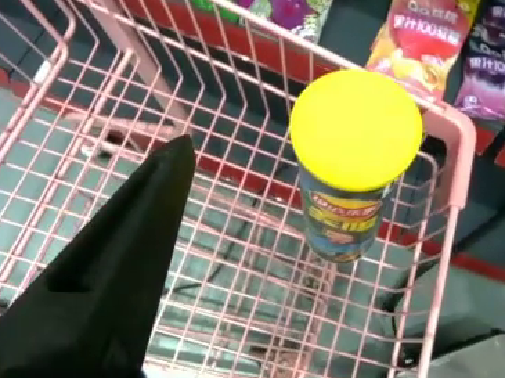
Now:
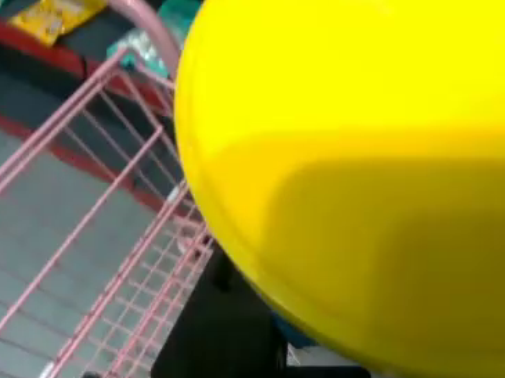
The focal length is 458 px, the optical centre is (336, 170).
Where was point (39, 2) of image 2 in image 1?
out of view
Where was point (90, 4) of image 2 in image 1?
out of view
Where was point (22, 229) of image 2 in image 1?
out of view
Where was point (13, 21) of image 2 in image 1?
out of view
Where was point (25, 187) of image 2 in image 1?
out of view
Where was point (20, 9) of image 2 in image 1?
out of view
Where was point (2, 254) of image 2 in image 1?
out of view
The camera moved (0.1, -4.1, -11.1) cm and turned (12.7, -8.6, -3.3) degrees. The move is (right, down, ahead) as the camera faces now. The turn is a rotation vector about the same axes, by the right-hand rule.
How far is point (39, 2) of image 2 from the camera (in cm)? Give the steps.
Same point in image 1: out of view, so can't triangulate
Depth by eye ~ 87.5 cm
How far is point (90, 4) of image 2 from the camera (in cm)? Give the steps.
Same point in image 1: out of view, so can't triangulate
Depth by eye ~ 86.0 cm
